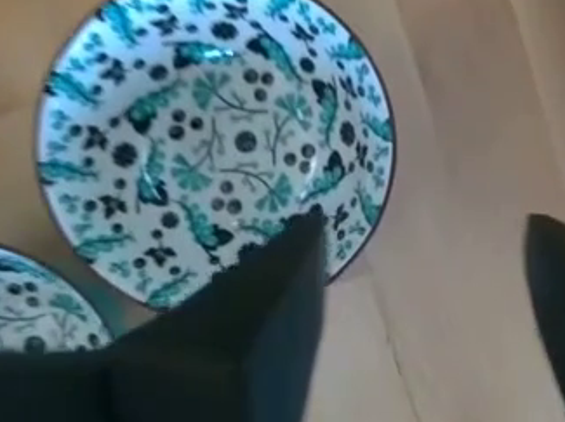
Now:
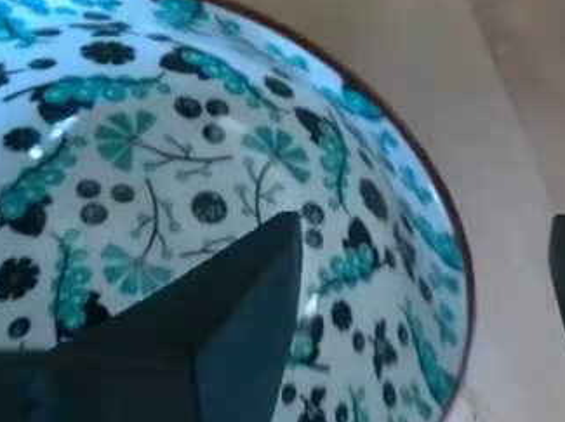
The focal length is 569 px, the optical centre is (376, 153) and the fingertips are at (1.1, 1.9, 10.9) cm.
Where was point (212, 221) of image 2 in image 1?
[245, 150]
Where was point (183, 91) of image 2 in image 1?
[251, 65]
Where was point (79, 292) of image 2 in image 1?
[154, 178]
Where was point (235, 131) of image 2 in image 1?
[273, 94]
